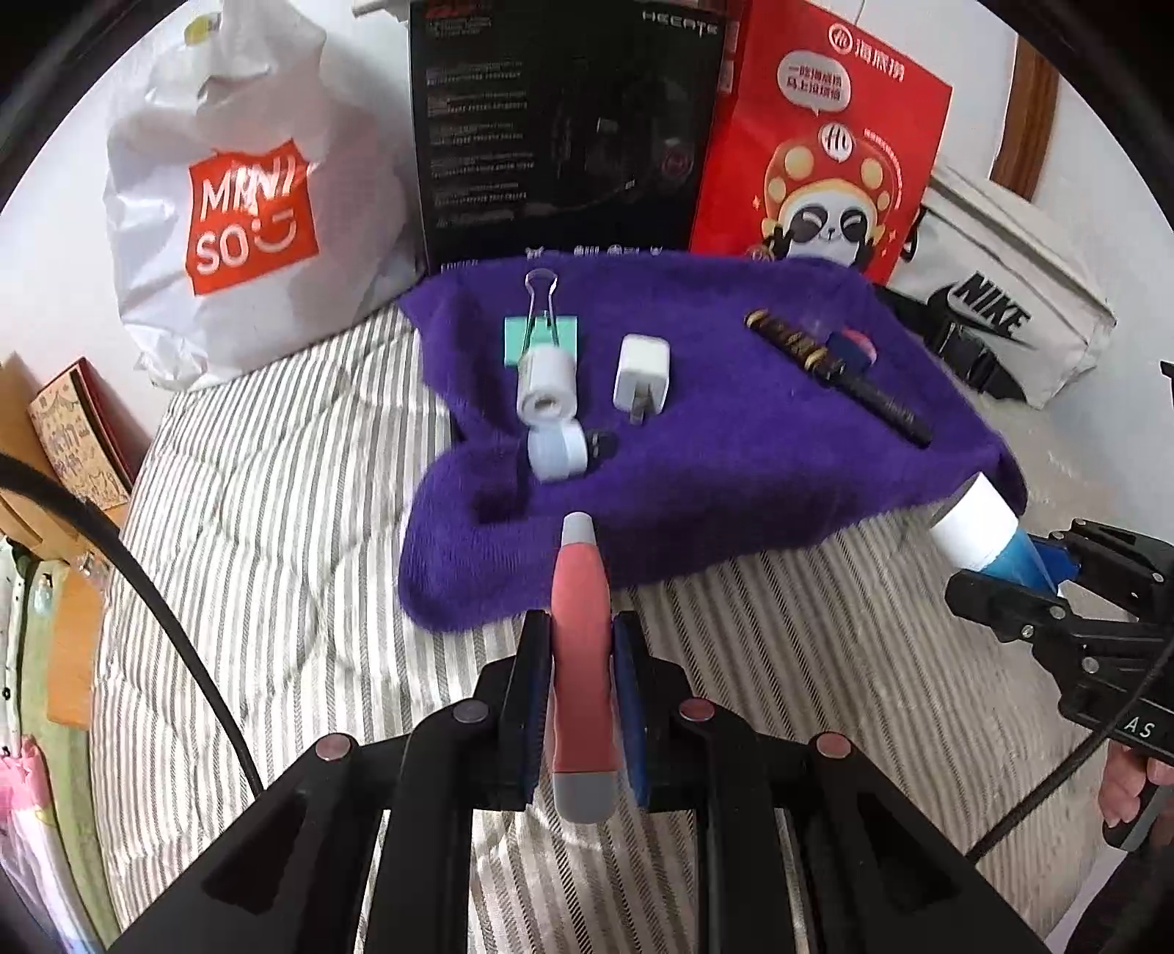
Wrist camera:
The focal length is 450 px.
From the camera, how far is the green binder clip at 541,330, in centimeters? about 23.9cm
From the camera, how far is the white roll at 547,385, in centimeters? about 20.1cm
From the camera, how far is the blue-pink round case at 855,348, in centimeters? about 25.9cm
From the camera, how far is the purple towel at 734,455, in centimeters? about 21.7cm
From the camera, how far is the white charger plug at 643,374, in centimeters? about 21.0cm
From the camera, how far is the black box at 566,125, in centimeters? about 21.8cm
